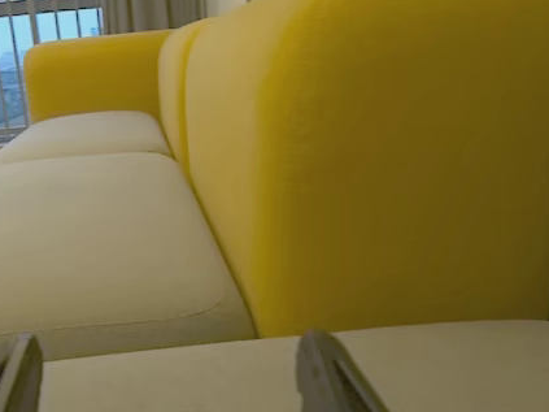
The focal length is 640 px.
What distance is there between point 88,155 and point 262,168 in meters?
1.093

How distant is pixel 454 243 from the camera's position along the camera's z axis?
69.1 centimetres

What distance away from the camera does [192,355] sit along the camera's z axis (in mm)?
504

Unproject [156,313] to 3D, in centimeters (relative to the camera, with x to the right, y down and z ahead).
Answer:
(-13.3, 12.2, 71.2)

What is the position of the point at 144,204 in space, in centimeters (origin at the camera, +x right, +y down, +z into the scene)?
(-22.8, -0.3, 112.5)

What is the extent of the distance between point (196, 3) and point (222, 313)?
131.35 inches

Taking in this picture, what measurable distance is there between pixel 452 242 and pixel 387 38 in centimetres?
21.1

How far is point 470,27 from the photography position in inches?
25.69

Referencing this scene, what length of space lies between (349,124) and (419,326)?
0.660 feet

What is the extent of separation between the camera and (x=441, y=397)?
1.456 ft

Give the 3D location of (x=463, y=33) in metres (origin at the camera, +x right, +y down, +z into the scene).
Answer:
(0.169, -0.155, 0.651)

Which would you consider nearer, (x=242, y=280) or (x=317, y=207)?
(x=317, y=207)

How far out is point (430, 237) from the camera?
0.684 metres

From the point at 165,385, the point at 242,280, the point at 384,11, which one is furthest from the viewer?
the point at 242,280

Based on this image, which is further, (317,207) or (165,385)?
(317,207)

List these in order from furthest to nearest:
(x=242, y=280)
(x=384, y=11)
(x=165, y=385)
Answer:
(x=242, y=280), (x=384, y=11), (x=165, y=385)

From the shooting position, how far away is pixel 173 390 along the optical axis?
0.441 metres

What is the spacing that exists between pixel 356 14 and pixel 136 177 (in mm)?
822

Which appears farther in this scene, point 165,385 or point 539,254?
point 539,254

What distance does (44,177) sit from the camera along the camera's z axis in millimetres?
1356

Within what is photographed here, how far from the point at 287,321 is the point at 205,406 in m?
0.290

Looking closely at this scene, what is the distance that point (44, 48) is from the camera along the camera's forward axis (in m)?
2.897

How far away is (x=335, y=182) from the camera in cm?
65.8
